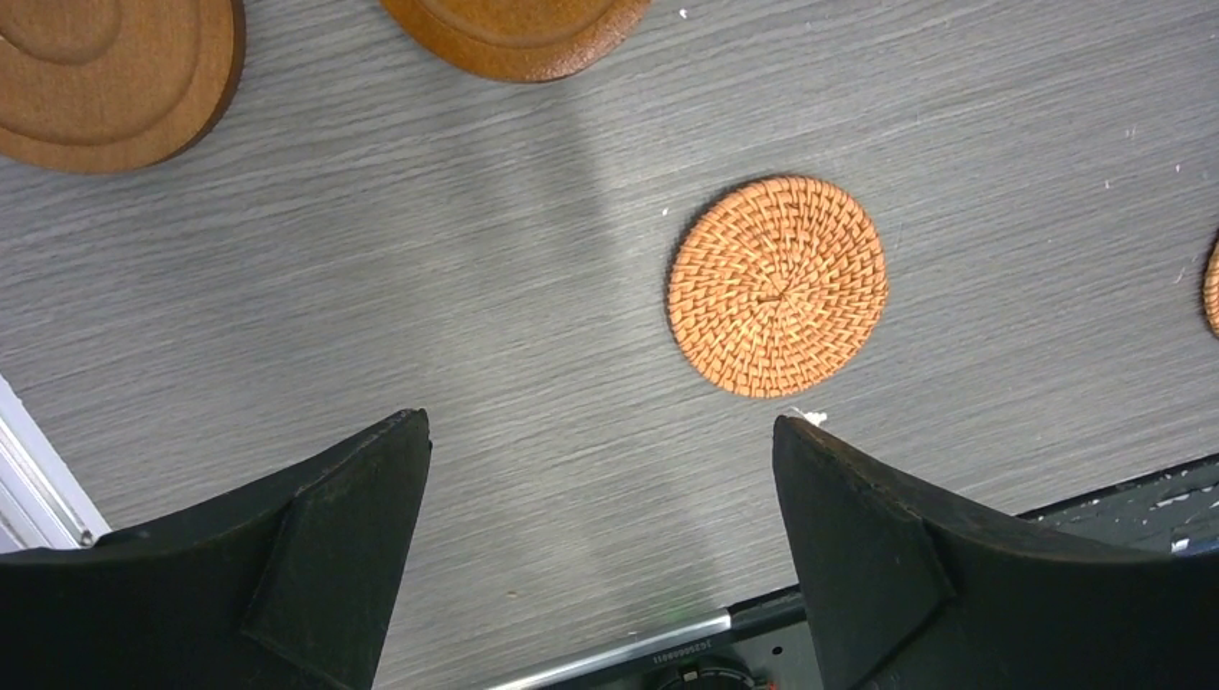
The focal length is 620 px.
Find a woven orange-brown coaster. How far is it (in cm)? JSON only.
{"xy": [776, 281], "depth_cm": 26.7}
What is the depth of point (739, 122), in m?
0.246
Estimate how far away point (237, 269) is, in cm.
24.0
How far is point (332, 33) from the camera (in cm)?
21.6
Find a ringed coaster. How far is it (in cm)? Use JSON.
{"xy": [120, 68], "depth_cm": 20.4}
